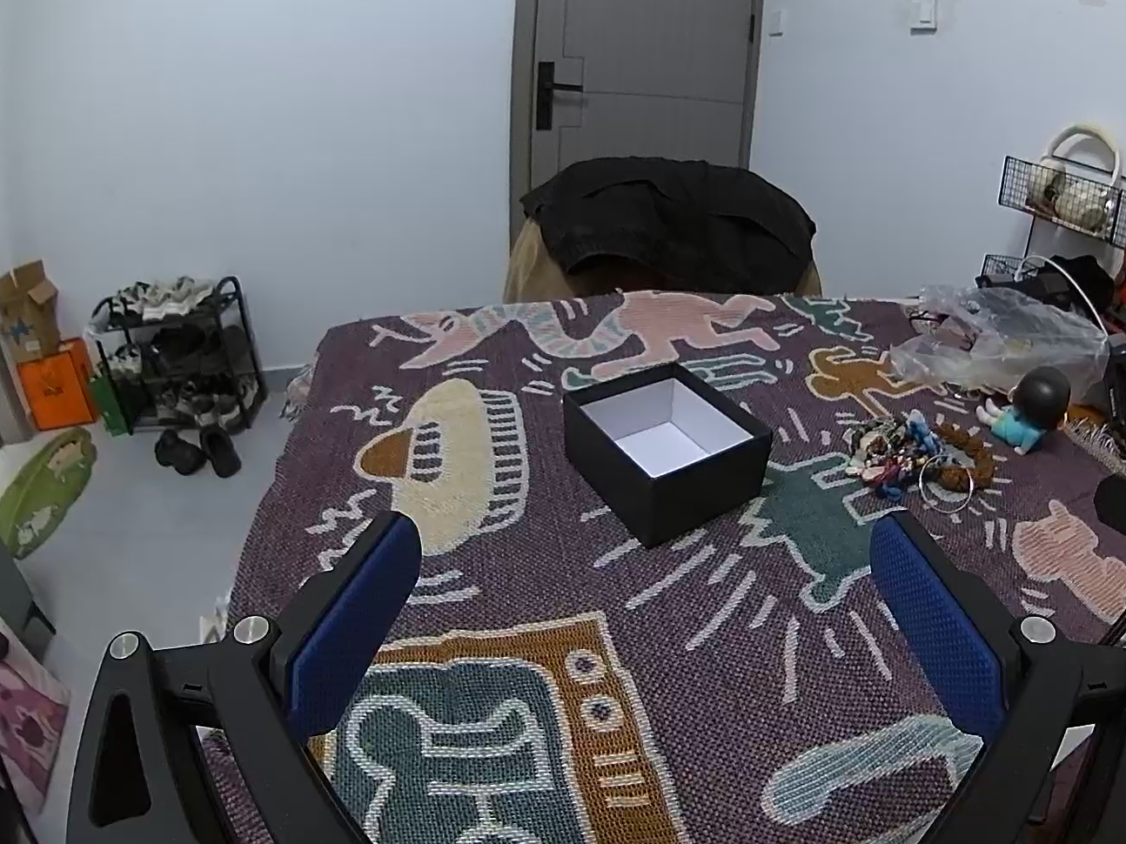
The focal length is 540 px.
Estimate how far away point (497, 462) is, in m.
0.402
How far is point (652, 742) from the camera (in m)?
0.211
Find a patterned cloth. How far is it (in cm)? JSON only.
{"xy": [582, 704], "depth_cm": 22.8}
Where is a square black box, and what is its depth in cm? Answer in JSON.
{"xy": [660, 507], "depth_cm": 31.8}
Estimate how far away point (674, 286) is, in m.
0.886
